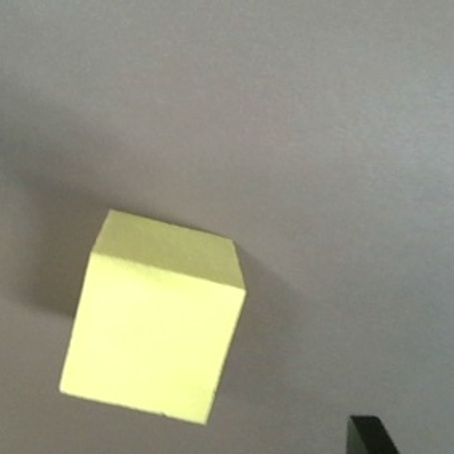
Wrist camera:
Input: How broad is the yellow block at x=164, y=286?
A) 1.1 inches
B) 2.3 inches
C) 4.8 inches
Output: B)
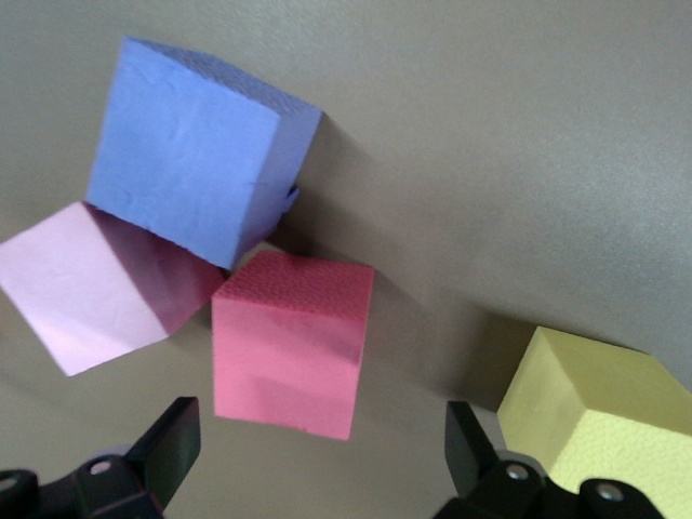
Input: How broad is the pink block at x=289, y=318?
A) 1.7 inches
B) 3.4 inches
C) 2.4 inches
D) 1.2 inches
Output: C)
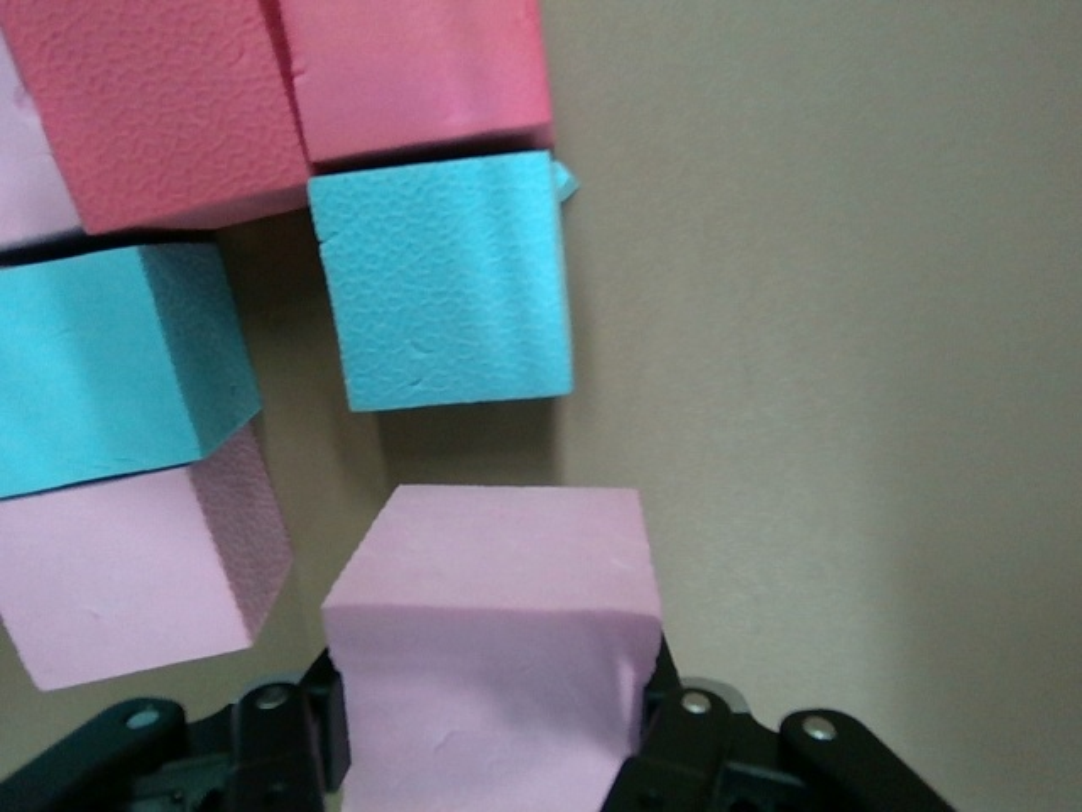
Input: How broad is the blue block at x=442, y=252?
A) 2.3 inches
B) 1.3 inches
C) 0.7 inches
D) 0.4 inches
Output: A)
